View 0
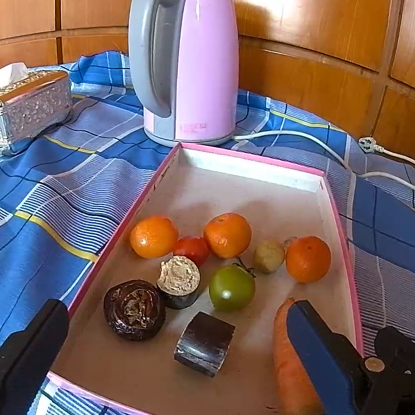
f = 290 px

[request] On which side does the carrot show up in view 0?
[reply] right
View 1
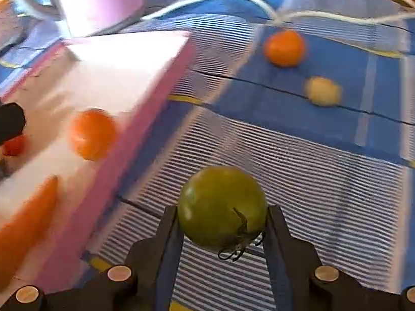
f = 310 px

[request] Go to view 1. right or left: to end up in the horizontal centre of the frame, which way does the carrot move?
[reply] right
